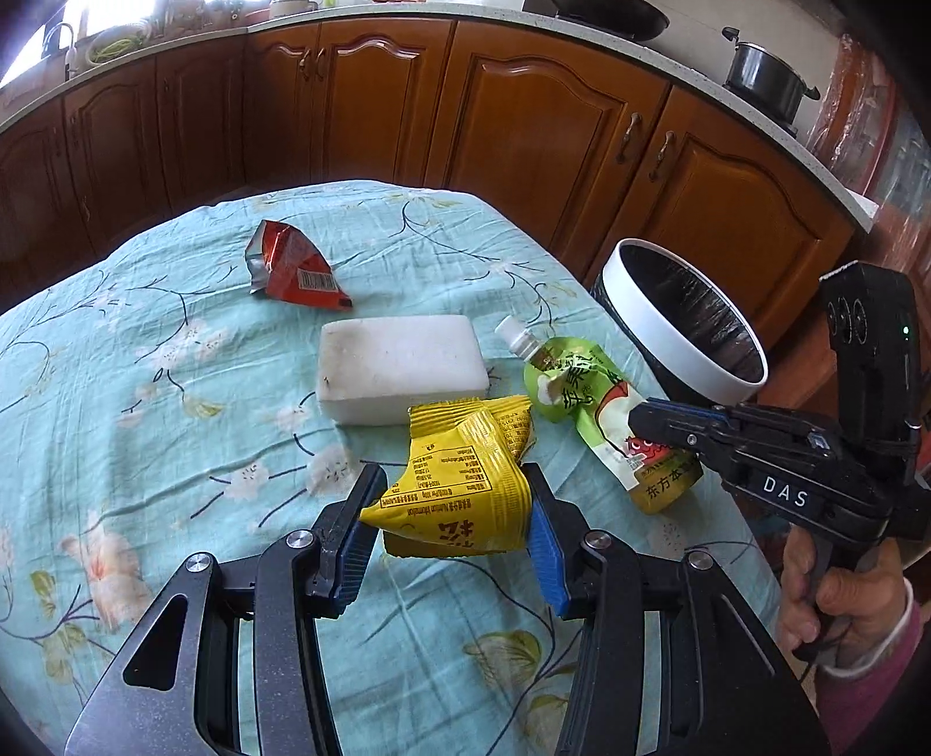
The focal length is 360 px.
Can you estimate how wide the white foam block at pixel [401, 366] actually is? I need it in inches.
My estimate is 2.2 inches.
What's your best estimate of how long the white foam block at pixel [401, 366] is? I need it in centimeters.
Estimated 8.0 centimeters.
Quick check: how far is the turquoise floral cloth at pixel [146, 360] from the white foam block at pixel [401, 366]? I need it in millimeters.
approx 171 millimeters
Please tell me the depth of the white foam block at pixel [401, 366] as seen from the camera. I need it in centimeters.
Around 16.5 centimeters.
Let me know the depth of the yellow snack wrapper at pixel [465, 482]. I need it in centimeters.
About 10.0 centimeters from the camera.
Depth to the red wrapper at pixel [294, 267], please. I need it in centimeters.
Estimated at 19.9 centimeters.
